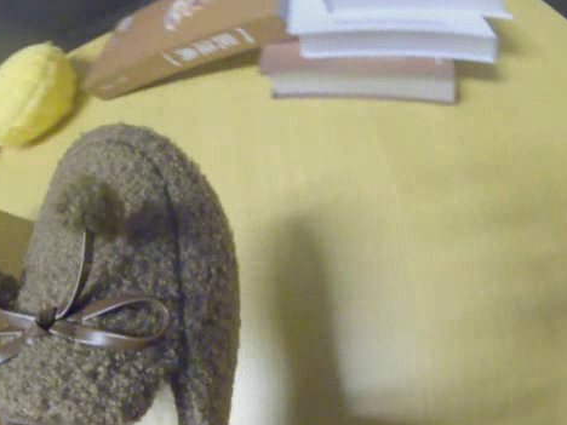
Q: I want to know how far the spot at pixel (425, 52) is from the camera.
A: About 0.304m
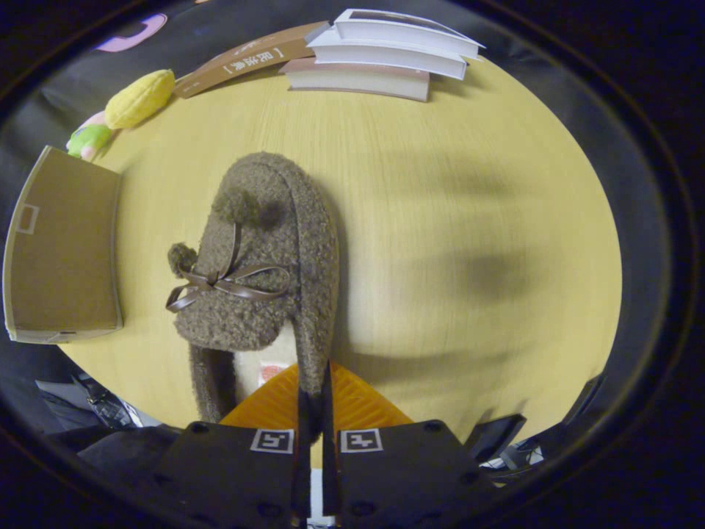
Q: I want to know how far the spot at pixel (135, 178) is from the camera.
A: About 0.223m
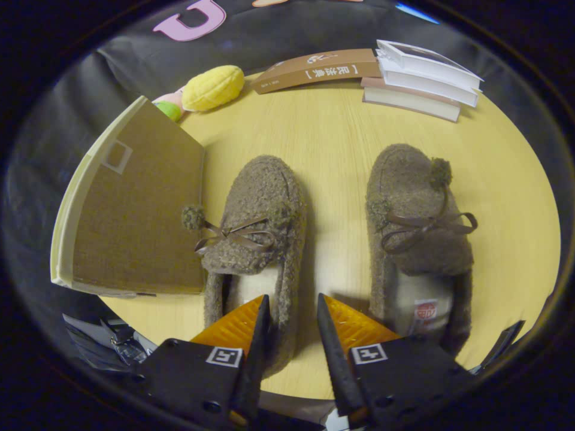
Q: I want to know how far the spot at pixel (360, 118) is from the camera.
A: About 0.254m
